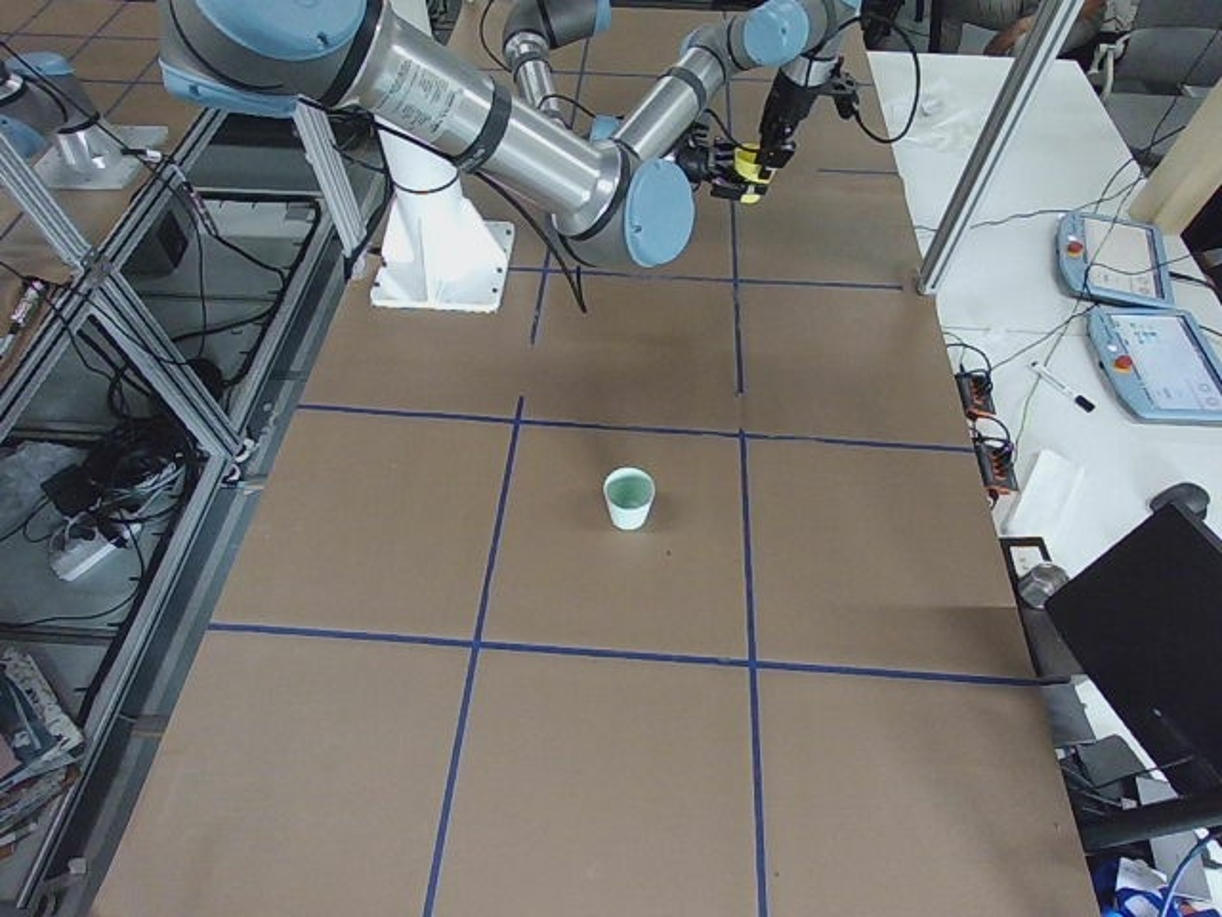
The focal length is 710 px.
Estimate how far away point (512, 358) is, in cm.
134.1
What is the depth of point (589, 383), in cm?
130.5
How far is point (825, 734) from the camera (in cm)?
95.3
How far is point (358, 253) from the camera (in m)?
1.435
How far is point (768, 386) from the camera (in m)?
1.303
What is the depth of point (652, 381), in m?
1.310
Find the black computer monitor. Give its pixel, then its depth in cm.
(1142, 625), 83.2 cm
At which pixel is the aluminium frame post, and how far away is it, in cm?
(1051, 31), 101.4 cm
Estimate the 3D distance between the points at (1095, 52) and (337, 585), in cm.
323.8
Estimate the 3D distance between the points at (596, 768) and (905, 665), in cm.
46.1
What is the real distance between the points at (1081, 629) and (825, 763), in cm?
38.5
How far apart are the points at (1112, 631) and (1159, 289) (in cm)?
107.4
